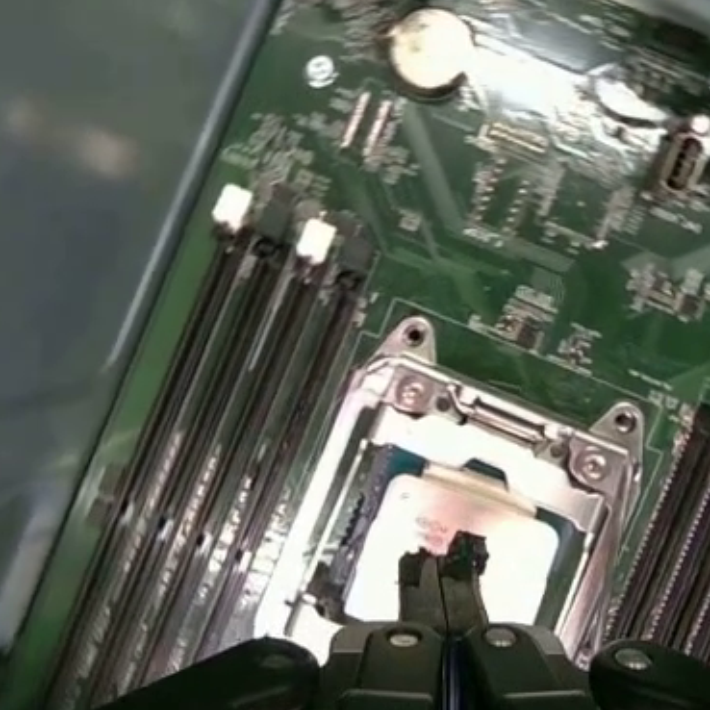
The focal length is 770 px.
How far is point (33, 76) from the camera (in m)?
0.109
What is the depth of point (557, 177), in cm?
19.2
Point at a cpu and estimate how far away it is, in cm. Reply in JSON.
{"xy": [514, 532], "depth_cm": 18.1}
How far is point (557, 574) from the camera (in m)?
0.186
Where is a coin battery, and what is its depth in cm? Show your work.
Position in the image: (430, 47)
Edge pixels: (402, 80), (463, 19)
Size in the image = sqrt((463 - 402)^2 + (80 - 19)^2) = 86 px
True size ≈ 2.1 cm
Depth = focal length * true size / size in the image = 770 * 2.1 / 86 = 18.8 cm
